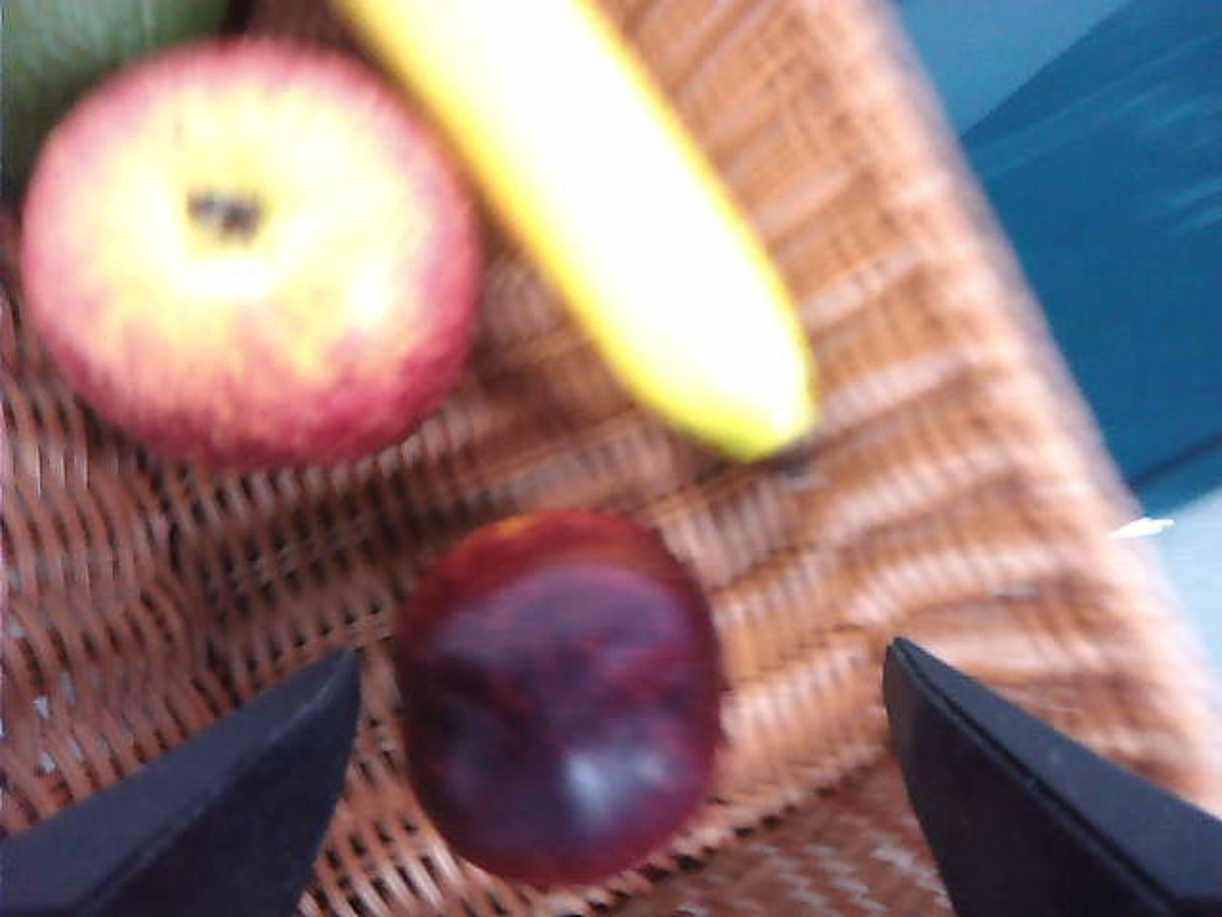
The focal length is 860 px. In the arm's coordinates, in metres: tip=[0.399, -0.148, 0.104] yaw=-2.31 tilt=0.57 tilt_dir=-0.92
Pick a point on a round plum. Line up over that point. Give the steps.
Round plum: pixel (558, 692)
Where the gripper would land: (628, 667)
Offset right in the image ≈ -0.010 m
Offset up in the image ≈ -0.004 m
Image right, in the arm's axes = (cos(yaw), sin(yaw)) = (cos(-2.31), sin(-2.31)) = (-0.674, -0.739)
Image up, in the arm's axes = (-sin(yaw), cos(yaw)) = (0.739, -0.674)
Move = offset right · image right + offset up · image up = -0.010 · (-0.674, -0.739) + (-0.004) · (0.739, -0.674) = (0.004, 0.010) m
Target = tip + move = (0.399, -0.148) + (0.004, 0.010) = (0.403, -0.138) m
Distance to move = √(0.004² + 0.010²) = 0.011 m
Lined up before the move (within 0.02 m)? 0.011 < 0.02, so yes
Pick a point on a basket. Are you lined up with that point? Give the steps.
Basket: pixel (917, 480)
Where the gripper would land: (628, 667)
Offset right in the image ≈ 0.062 m
Offset up in the image ≈ 0.035 m
Image right, in the arm's axes = (cos(yaw), sin(yaw)) = (cos(-2.31), sin(-2.31)) = (-0.674, -0.739)
Image up, in the arm's axes = (-sin(yaw), cos(yaw)) = (0.739, -0.674)
Move = offset right · image right + offset up · image up = 0.062 · (-0.674, -0.739) + 0.035 · (0.739, -0.674) = (-0.016, -0.069) m
Target = tip + move = (0.399, -0.148) + (-0.016, -0.069) = (0.383, -0.217) m
Distance to move = √((-0.016)² + (-0.069)²) = 0.071 m
Lined up (within 0.02 m)? 0.071 ≥ 0.02, so no
